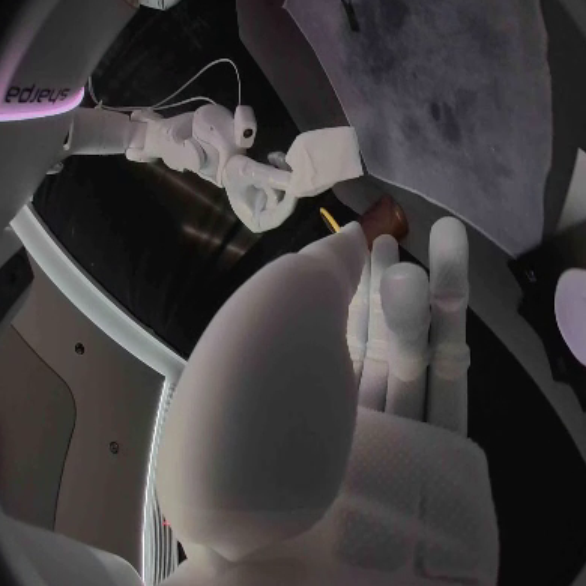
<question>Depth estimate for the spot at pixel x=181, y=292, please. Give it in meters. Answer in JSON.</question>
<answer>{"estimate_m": 1.257}</answer>
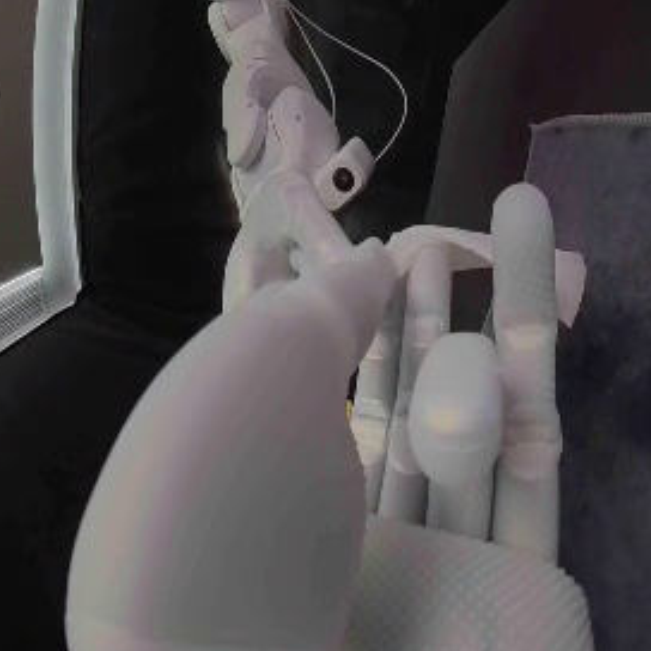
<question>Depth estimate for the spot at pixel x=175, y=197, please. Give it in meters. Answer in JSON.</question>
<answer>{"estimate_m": 1.153}</answer>
